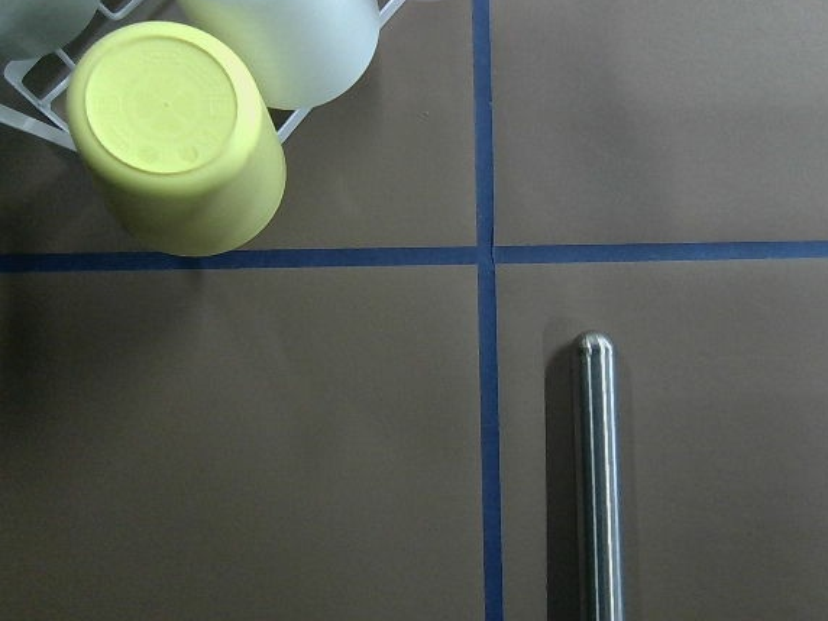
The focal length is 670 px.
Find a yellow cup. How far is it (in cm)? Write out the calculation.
Pixel: (171, 128)
Edge pixels: (94, 180), (261, 96)
Size in the image = √((261 - 94)² + (180 - 96)²) = 187 px
True size ≈ 5.8 cm
Distance from the camera = focal length × true size / size in the image = 670 × 5.8 / 187 = 20.8 cm
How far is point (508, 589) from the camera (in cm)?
36.3
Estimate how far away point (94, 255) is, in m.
0.358
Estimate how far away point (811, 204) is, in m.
0.379
